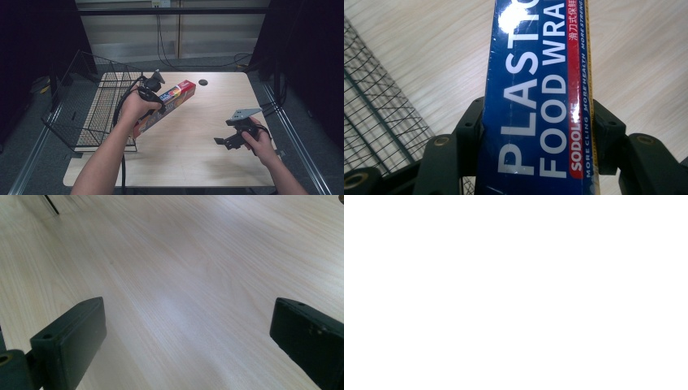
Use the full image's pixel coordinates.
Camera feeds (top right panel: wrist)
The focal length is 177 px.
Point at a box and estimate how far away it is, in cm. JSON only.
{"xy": [535, 97], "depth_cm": 7.7}
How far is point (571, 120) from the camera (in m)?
0.071
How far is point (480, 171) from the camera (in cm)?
7.2
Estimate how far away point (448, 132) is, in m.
0.245
